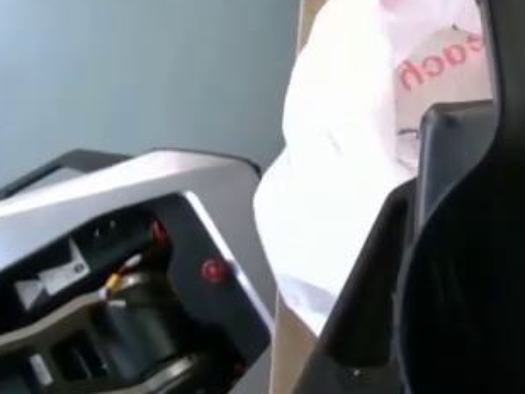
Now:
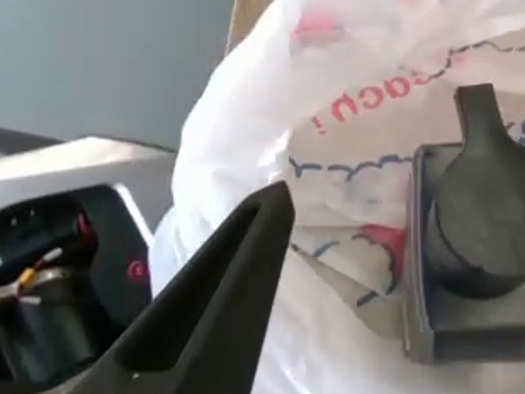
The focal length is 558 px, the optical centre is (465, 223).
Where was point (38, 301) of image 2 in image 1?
[123, 304]
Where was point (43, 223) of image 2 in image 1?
[122, 232]
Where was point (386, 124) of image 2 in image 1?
[450, 91]
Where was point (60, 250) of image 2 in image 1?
[139, 256]
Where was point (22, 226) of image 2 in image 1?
[104, 237]
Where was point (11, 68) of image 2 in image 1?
[82, 97]
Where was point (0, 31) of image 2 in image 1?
[71, 63]
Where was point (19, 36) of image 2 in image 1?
[87, 66]
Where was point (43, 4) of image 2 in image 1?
[106, 35]
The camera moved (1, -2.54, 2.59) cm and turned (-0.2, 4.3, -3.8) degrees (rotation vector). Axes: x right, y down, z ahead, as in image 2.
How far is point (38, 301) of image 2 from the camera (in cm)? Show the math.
Match in image 1: (123, 304)
Lens distortion: too large to triangulate
Depth ≈ 74.4 cm
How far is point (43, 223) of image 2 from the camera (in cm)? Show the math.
Match in image 1: (122, 232)
Lens distortion: too large to triangulate
Depth ≈ 78.1 cm
